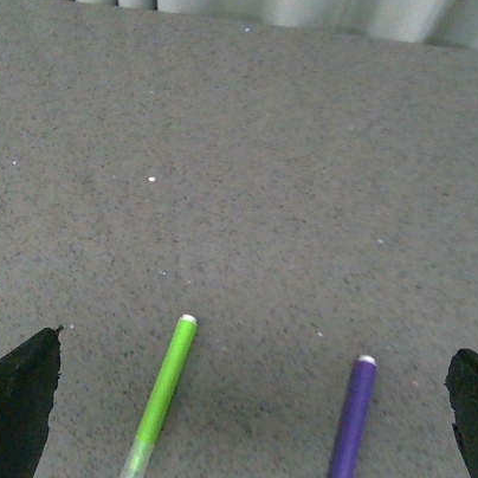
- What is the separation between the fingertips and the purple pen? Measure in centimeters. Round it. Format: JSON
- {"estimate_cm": 28}
